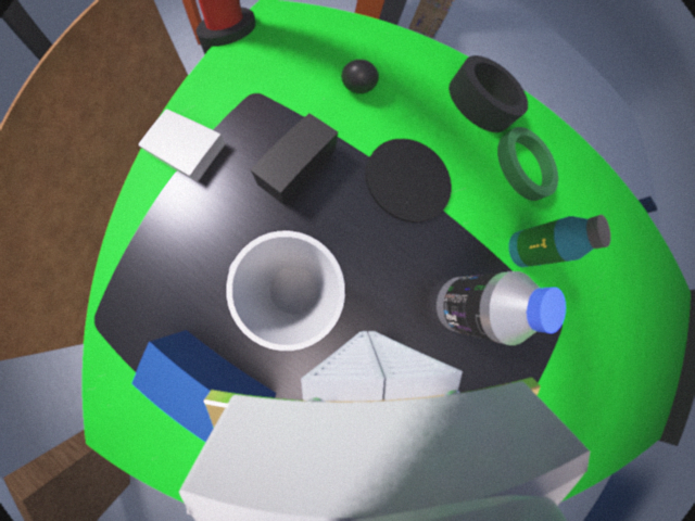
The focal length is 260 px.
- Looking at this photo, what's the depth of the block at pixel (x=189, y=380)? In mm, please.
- 151 millimeters
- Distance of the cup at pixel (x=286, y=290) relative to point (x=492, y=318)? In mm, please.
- 171 millimeters
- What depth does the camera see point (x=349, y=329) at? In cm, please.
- 23.7 centimeters
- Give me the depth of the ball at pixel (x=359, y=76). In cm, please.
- 23.1 centimeters
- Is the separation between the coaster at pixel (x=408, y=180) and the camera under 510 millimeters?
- Yes
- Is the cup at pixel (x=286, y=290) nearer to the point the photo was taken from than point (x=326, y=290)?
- No
